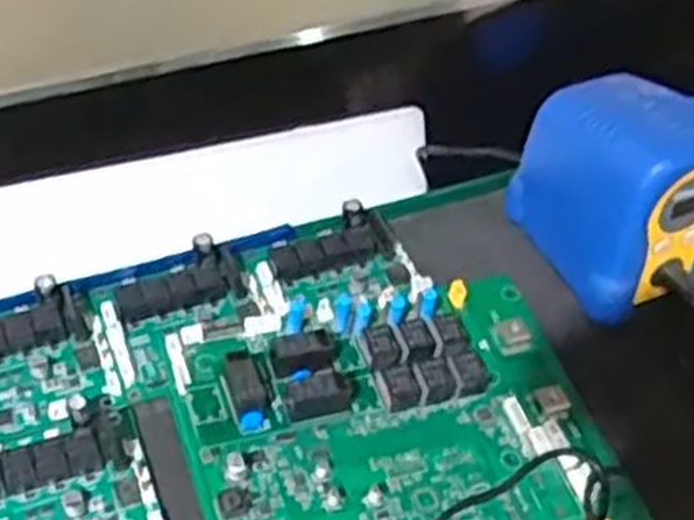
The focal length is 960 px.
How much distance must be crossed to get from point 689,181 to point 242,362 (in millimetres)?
252

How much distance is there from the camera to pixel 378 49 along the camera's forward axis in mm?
1264

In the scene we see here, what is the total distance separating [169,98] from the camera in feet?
3.876

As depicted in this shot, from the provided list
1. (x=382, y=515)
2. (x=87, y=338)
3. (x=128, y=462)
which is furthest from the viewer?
(x=87, y=338)

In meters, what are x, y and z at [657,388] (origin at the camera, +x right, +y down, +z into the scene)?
(0.173, 0.072, 0.544)

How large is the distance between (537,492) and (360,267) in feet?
0.603

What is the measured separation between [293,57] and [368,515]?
2.844 ft

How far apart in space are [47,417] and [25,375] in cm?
3.2

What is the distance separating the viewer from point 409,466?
0.459 metres

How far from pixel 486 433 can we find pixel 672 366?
132mm

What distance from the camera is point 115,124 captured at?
45.74 inches

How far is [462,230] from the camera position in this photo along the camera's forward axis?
0.626 metres

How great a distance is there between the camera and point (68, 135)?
1145 millimetres

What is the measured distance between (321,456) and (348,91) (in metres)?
0.846

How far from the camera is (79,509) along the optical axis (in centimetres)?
46.2

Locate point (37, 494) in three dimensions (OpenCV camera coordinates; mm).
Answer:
(-154, 117, 465)

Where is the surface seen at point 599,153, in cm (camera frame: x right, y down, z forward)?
(13.8, -5.8, 54.3)

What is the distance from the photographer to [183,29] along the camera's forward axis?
1563 mm

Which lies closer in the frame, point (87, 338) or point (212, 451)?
point (212, 451)

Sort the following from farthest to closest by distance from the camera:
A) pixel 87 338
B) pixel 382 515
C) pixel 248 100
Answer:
pixel 248 100
pixel 87 338
pixel 382 515

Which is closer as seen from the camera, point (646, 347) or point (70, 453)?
point (70, 453)

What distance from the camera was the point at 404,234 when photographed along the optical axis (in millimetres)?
633

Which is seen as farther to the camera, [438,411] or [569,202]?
[569,202]
